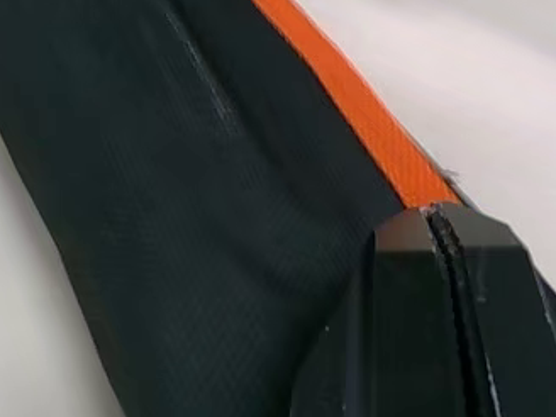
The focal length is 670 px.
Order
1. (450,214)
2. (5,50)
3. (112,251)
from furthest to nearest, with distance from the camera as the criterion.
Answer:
(5,50), (112,251), (450,214)

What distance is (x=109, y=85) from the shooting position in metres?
0.13

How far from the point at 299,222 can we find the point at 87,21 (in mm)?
66

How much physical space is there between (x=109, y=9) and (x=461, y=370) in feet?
0.36

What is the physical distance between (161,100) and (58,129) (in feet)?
0.06

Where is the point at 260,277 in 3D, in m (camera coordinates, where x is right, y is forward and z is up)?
(-0.002, 0.098, -0.010)

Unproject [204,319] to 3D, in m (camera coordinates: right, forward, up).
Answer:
(-0.010, 0.095, -0.015)

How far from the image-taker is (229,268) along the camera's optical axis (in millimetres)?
100

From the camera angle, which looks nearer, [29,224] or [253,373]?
[253,373]

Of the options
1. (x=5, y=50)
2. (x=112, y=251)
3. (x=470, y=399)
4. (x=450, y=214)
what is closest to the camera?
(x=470, y=399)

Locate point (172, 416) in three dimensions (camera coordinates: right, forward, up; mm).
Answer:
(-13, 87, -26)

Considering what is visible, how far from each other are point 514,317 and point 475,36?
0.14 meters

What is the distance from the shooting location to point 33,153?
0.12 metres

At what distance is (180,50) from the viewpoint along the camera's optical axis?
0.437 ft

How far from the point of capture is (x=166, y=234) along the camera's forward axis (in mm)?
107

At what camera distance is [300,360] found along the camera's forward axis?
0.09 meters

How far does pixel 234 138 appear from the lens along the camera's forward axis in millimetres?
120

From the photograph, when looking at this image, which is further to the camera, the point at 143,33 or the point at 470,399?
the point at 143,33

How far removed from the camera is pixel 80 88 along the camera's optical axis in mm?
127

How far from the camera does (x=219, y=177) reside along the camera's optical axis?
11.4cm

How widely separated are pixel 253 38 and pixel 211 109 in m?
0.02

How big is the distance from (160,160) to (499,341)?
2.84 inches

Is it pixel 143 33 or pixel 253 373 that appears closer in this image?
pixel 253 373
